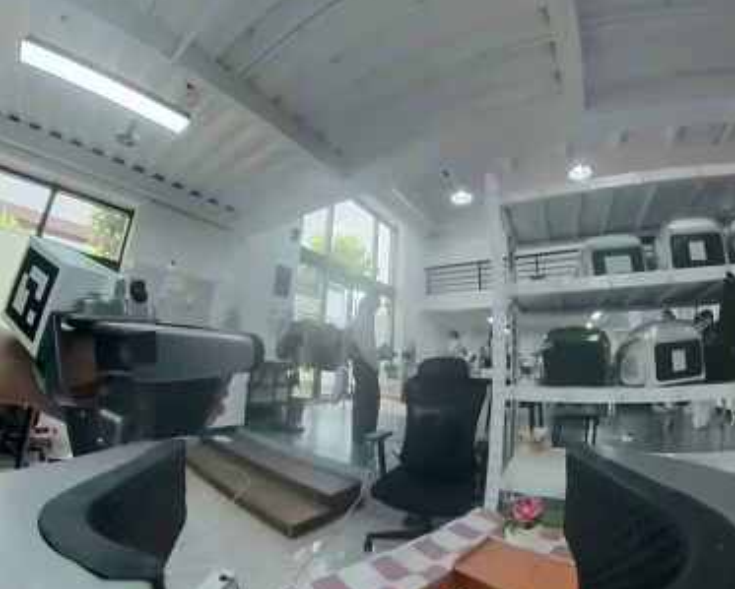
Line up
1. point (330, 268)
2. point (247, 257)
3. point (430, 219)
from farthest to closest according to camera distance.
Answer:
point (430, 219)
point (330, 268)
point (247, 257)

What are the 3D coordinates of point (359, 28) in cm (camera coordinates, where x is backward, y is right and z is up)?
(-137.2, -5.3, 151.1)

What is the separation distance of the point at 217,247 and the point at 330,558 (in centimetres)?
346.0

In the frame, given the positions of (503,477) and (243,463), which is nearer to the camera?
(503,477)

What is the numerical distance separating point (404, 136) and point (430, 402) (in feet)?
6.632

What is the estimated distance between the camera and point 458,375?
1750 mm

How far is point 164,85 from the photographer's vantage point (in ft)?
5.417

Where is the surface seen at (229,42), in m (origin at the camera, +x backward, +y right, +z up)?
(-1.411, -0.842, 1.532)

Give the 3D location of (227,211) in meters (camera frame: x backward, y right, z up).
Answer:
(-3.588, -1.800, 1.068)

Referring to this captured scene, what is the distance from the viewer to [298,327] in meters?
4.285

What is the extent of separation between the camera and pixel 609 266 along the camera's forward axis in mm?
1059

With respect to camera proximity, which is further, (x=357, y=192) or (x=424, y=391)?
(x=357, y=192)

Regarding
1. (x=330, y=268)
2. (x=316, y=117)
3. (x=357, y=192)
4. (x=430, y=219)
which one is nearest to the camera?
(x=316, y=117)

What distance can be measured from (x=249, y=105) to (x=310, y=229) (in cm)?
332.9

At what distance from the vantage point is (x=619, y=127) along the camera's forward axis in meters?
1.503

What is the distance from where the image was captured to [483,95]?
1768 mm

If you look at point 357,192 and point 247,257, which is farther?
point 247,257

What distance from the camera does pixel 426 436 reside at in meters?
1.684

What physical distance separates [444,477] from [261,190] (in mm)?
3212

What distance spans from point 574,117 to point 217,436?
4.142m

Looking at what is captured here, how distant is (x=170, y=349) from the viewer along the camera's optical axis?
0.159 m

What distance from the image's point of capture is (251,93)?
1.770 meters

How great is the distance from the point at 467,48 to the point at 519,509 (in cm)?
217.2
